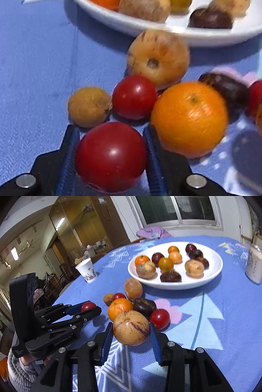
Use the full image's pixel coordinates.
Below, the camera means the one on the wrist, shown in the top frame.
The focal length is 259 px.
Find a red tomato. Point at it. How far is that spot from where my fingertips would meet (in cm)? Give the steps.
Where the fingertips would meet: pixel (109, 137), depth ≈ 13.1 cm
Red tomato: pixel (111, 156), depth ≈ 9.9 cm
Ahead = object depth - fingertip depth = 9.9 - 13.1 = -3.2 cm
Right of the fingertips ≈ 0.1 cm
Down from the fingertips ≈ 0.0 cm
Distance = √(ahead² + right² + down²) = √((-3.2)² + 0.1² + 0.0²) = 3.2 cm
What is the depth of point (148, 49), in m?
0.178
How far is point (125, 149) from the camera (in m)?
0.102
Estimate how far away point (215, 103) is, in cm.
14.0
